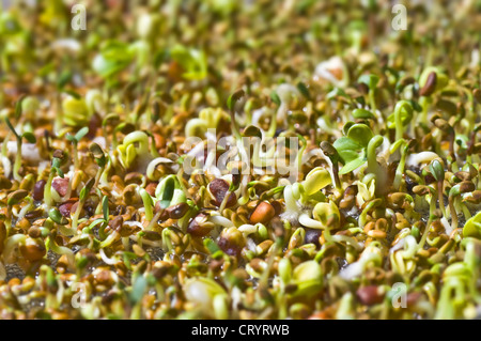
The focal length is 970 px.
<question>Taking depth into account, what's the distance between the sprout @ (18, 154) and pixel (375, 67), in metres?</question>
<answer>Approx. 0.079 metres.</answer>
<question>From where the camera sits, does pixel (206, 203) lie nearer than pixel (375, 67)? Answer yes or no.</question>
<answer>Yes.</answer>
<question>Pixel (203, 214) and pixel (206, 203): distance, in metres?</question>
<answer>Approx. 0.007 metres.</answer>
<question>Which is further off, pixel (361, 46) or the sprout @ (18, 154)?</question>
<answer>Pixel (361, 46).</answer>
